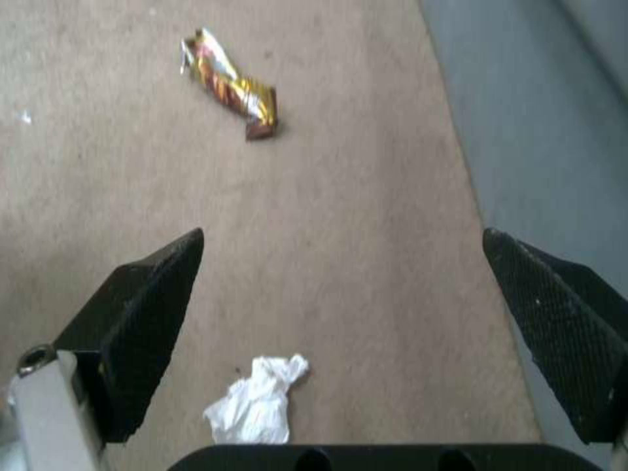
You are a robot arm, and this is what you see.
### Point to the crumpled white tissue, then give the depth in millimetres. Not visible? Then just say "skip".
x=255, y=402, 255 mm

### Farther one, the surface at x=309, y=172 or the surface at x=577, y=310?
the surface at x=309, y=172

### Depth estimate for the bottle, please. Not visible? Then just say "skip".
skip

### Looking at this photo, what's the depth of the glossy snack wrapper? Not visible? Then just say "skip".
428 mm

